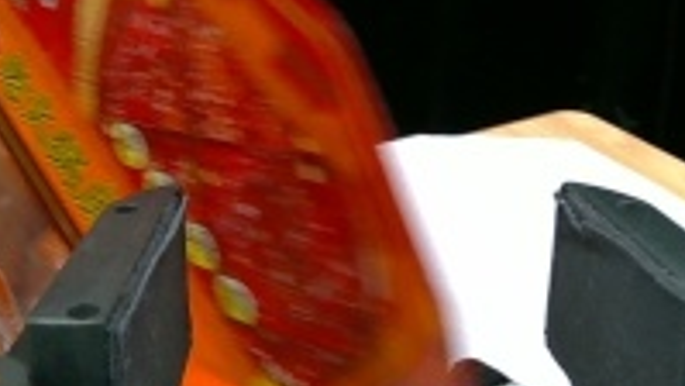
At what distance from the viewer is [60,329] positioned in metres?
0.07

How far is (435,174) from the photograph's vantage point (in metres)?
0.57

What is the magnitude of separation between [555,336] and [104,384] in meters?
0.06

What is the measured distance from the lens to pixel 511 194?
54.5 centimetres

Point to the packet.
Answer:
[163,98]

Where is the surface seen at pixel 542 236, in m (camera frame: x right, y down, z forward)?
(0.131, 0.028, 0.501)

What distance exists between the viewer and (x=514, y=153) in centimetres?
60.2

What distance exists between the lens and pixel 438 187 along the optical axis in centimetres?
55.5

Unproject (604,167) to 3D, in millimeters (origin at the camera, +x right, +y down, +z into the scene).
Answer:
(200, -20, 584)

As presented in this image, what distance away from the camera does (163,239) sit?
0.09m

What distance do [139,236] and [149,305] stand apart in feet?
0.03

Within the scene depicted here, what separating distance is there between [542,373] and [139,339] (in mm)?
347

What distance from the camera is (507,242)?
0.49m

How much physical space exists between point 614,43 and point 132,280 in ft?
5.10

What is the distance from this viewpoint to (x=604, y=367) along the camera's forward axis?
0.290 ft
